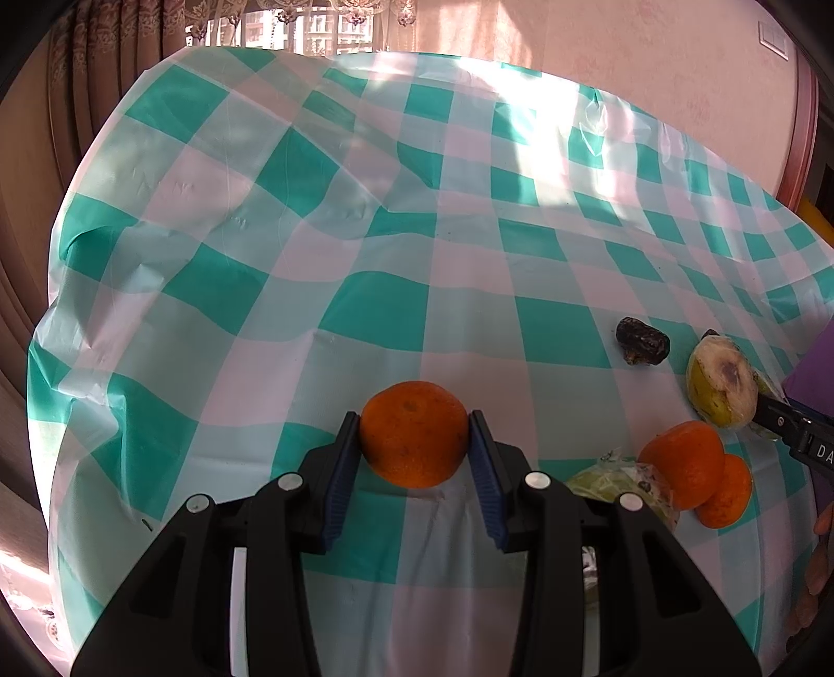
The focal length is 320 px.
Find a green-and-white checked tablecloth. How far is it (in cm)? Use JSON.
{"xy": [365, 260], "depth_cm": 21.8}
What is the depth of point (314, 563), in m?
0.094
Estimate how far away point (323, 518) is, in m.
0.067
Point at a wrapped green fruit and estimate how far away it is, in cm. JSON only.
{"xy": [619, 481], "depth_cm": 9.1}
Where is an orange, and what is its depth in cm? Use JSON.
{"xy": [414, 433], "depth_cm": 10.2}
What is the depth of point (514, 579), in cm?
9.3
